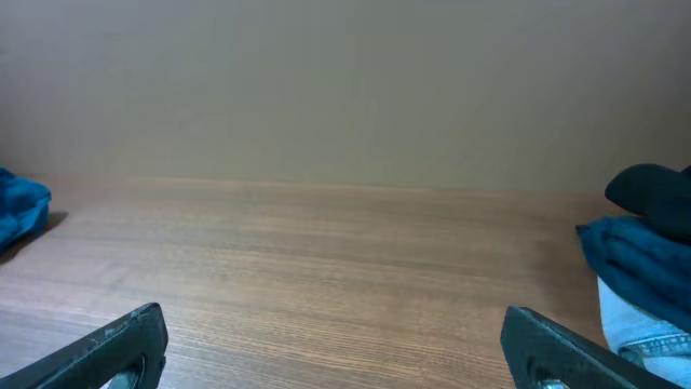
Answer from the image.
What's the horizontal offset of the black cloth at <649, 189> from the tool tip in this view?
1: right 0.29 m
2: left 0.29 m
1: right 0.29 m
Is 0.4 m more than the distance from the fingertips to the navy fabric garment at <639, 260>?
1: Yes
2: No
1: Yes
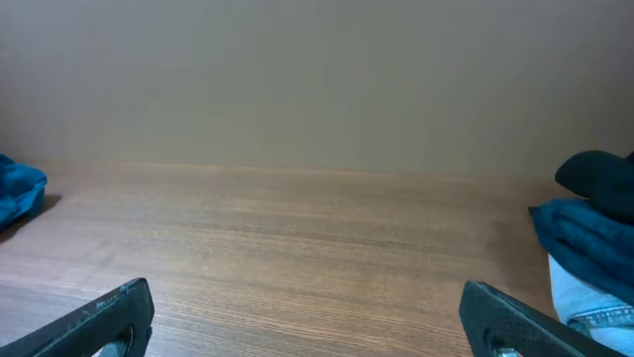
What's the horizontal offset of the black cloth at <595, 174> from the tool tip in this view?
1: left 0.29 m
2: right 0.29 m
2: right 0.29 m
Is 0.7 m more than the distance from the fingertips to the navy fabric garment at <586, 239>?
1: No
2: Yes
2: Yes
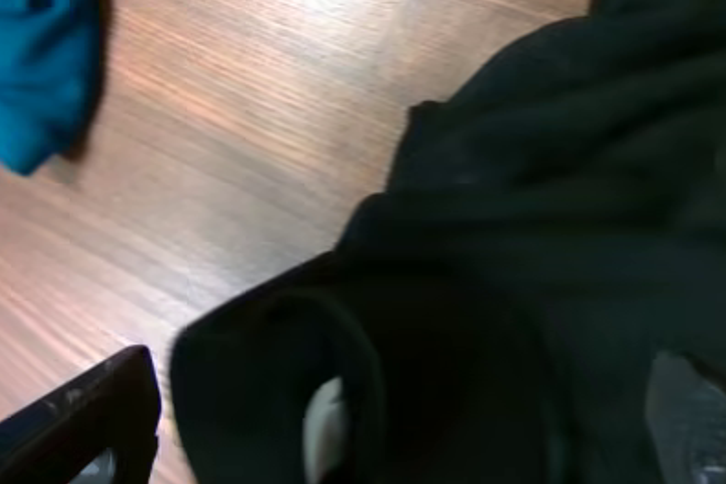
What's the horizontal offset of the black cloth at <701, 176> from the tool tip in this view?
1: left 0.08 m
2: right 0.08 m
2: right 0.08 m
